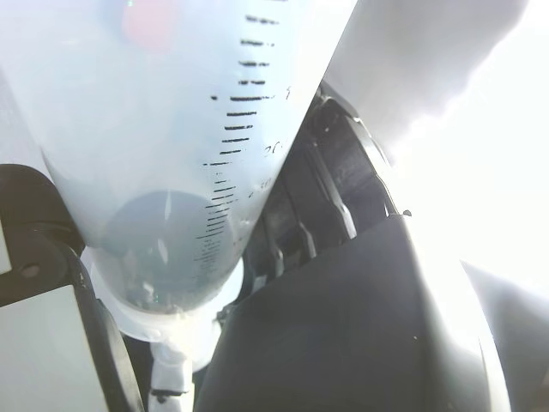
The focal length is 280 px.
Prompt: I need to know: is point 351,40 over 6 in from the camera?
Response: Yes.

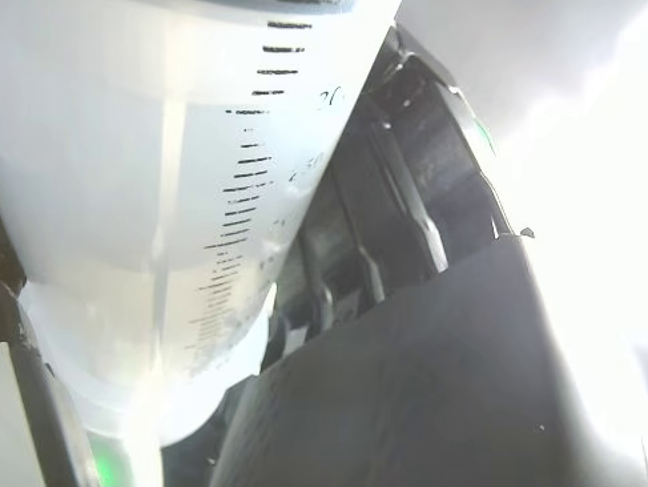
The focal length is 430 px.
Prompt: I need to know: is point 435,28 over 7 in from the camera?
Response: Yes.

